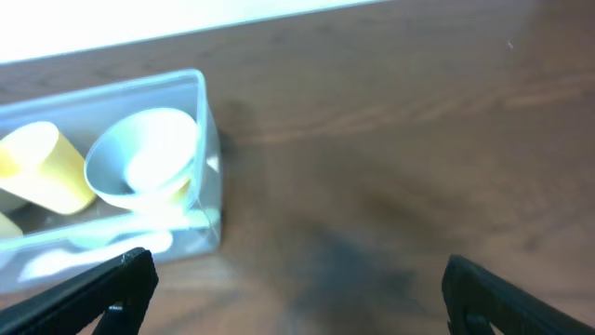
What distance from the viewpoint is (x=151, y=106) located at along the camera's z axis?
1.106 feet

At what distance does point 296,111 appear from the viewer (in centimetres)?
41.7

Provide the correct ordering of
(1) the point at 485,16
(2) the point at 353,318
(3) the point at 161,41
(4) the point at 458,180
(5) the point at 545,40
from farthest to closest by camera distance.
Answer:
1. (3) the point at 161,41
2. (1) the point at 485,16
3. (5) the point at 545,40
4. (4) the point at 458,180
5. (2) the point at 353,318

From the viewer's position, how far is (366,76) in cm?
44.6

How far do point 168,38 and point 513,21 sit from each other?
0.618 meters

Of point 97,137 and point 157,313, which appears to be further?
point 97,137

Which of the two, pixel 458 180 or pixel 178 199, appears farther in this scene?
pixel 458 180

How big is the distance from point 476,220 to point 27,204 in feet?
1.665

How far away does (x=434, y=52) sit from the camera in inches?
18.27

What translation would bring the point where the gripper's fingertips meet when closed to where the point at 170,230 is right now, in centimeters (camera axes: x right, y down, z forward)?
(-11.0, 2.2, 17.2)

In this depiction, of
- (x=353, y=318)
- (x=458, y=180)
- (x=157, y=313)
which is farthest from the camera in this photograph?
(x=458, y=180)

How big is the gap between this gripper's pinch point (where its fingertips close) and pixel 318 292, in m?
0.188

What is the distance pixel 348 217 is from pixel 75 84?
530 millimetres

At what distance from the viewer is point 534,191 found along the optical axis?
30.0 centimetres

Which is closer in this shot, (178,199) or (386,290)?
(386,290)

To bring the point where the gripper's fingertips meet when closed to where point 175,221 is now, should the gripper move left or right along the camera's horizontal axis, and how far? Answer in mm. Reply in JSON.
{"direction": "left", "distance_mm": 100}

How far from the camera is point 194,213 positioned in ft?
0.811

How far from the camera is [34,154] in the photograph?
0.309 m

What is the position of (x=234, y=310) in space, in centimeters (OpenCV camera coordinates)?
(-5.3, 12.6, 26.4)

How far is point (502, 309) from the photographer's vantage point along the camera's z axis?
2.69 inches

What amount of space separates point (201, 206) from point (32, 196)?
185 millimetres

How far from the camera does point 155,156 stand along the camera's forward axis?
0.352 m

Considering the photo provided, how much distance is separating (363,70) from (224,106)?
21.5 cm

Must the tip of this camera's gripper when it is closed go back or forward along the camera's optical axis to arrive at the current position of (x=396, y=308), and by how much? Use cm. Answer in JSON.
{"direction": "forward", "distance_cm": 15.5}

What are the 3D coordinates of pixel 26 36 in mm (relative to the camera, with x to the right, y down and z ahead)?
(-509, -246, 568)

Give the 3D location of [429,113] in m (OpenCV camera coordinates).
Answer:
(0.173, -0.068, 0.385)

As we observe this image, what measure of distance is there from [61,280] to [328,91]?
38.3cm
